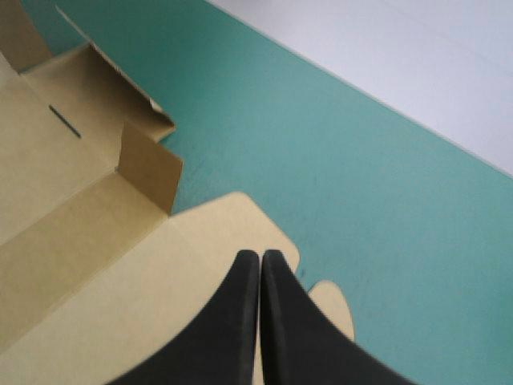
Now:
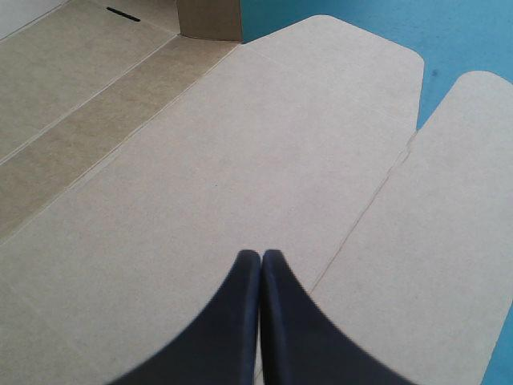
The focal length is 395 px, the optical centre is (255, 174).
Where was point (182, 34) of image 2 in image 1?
[119, 171]
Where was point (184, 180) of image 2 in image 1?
[94, 354]
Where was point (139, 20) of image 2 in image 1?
[80, 136]
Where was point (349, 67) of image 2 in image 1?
hidden
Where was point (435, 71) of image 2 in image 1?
[304, 271]
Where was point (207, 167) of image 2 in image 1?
[114, 343]
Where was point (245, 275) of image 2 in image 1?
on the gripper
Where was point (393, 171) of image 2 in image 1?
hidden
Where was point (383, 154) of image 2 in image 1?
hidden
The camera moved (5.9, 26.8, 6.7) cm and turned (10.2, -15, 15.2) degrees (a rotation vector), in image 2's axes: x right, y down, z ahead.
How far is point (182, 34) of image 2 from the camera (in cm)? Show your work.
Same point in image 1: (119, 171)
Lens distortion: small
Without the rotation = (119, 171) rotated by (-10.2, 15, -15.2) degrees = (238, 261)
Disparity in y = 261 - 34 = 227 px
Pixels from centre = 261 - 174 = 87 px
Depth = (focal length × move down - pixels from centre × move ahead) / disparity = (395 × 26.8 - 87 × 6.7) / 227 = (10586 - 582.9) / 227 = 10003.1 / 227 = 44.1 cm
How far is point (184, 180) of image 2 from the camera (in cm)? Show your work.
Same point in image 1: (94, 354)
Lens distortion: small
Without the rotation = (94, 354) rotated by (-10.2, 15, -15.2) degrees = (257, 459)
Disparity in y = 459 - 180 = 279 px
Pixels from centre = 459 - 174 = 285 px
Depth = (focal length × move down - pixels from centre × move ahead) / disparity = (395 × 26.8 - 285 × 6.7) / 279 = (10586 - 1909.5) / 279 = 8676.5 / 279 = 31.1 cm
